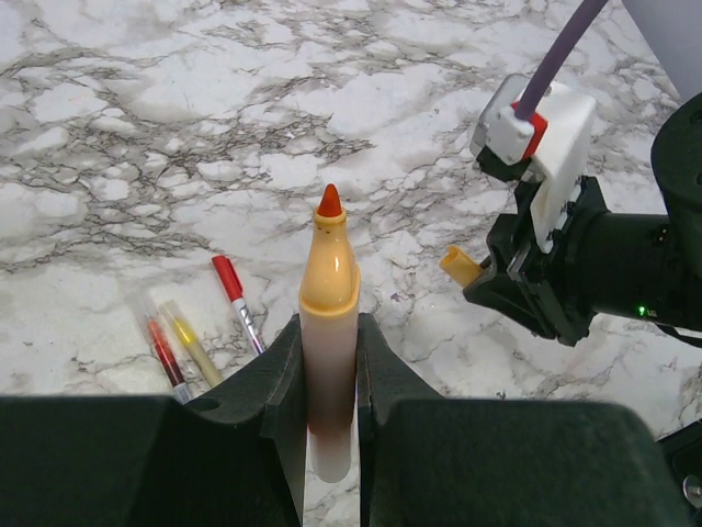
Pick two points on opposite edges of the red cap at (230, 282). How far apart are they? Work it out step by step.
Actual size ≈ 4.0 cm
Endpoints: (219, 256), (238, 298)
Apparent size = √((238 - 219)² + (298 - 256)²) = 46 px
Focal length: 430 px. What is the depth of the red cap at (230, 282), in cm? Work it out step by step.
Distance from the camera = focal length × actual size / apparent size = 430 × 4.0 / 46 = 37.4 cm
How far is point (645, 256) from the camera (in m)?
0.207
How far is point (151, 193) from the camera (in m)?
0.378
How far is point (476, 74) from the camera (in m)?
0.556
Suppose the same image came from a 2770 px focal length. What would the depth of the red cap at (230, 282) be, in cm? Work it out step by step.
Distance from the camera = focal length × actual size / apparent size = 2770 × 4.0 / 46 = 240.9 cm
